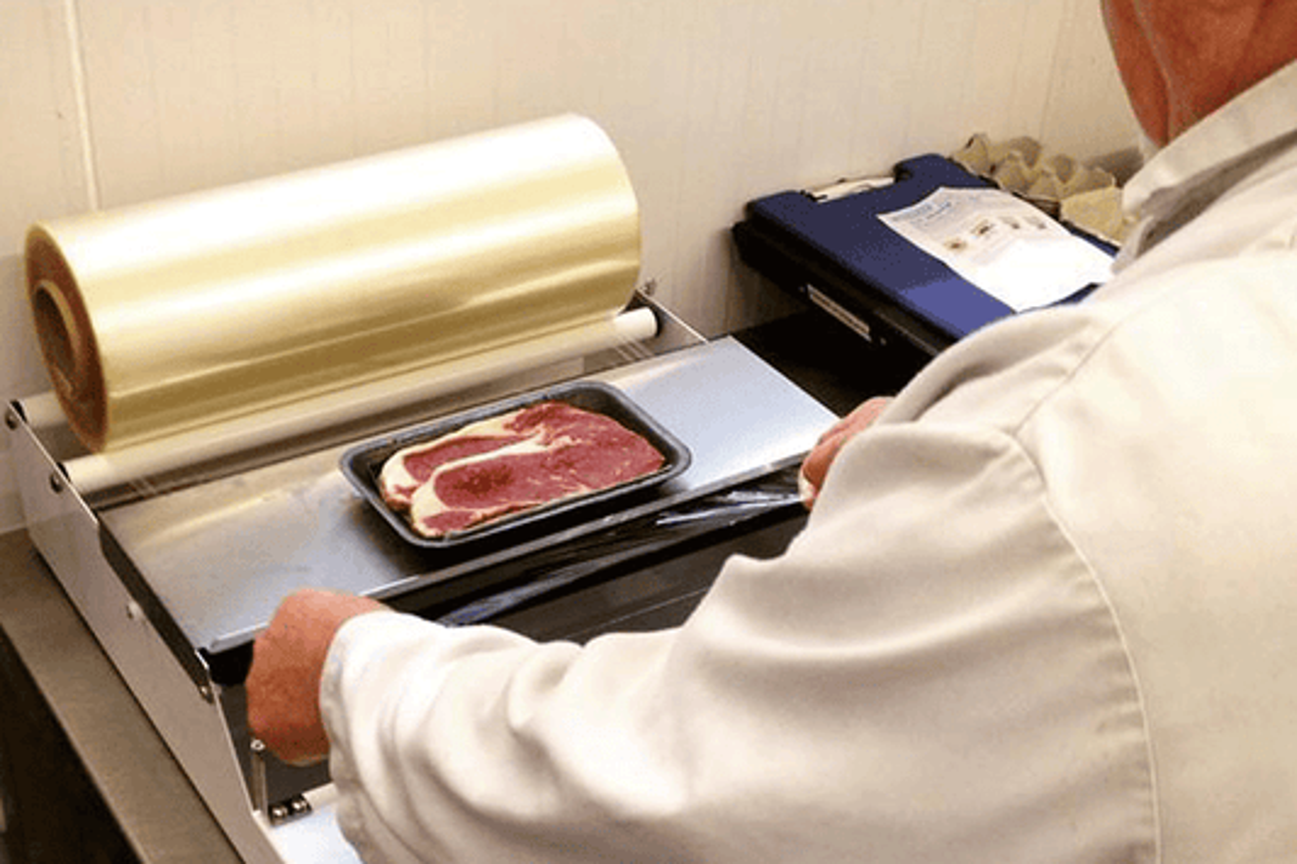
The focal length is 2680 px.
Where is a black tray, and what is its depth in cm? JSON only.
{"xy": [573, 395], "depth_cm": 179.5}
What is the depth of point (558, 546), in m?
1.631
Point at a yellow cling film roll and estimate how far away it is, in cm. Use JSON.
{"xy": [329, 278], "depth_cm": 170.7}
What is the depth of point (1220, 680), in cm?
114.3
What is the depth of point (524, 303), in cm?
180.0
